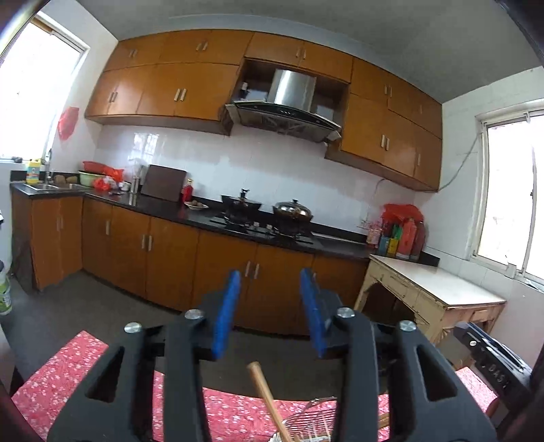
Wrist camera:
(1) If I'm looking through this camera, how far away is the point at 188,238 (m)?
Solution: 1.278
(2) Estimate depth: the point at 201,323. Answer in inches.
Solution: 2.8
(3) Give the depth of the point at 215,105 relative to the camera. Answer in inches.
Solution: 53.8
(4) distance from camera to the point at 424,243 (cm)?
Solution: 163.1
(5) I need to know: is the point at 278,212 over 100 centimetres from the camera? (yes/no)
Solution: yes
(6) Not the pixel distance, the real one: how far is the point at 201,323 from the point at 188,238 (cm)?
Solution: 131.4
